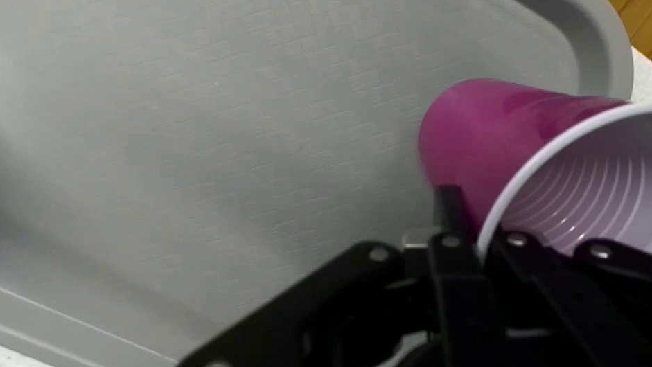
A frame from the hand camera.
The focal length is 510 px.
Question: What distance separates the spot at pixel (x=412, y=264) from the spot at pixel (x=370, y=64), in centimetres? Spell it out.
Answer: Fifteen centimetres

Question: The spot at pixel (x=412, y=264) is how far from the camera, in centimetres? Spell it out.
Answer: Twelve centimetres

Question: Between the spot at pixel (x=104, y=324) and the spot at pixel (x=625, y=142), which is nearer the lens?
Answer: The spot at pixel (x=625, y=142)

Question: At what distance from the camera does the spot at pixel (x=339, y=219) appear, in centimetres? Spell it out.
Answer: Twenty-eight centimetres

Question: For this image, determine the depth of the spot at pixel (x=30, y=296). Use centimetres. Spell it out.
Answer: Twenty-nine centimetres

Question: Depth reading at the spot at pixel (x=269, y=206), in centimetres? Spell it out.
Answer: Twenty-seven centimetres

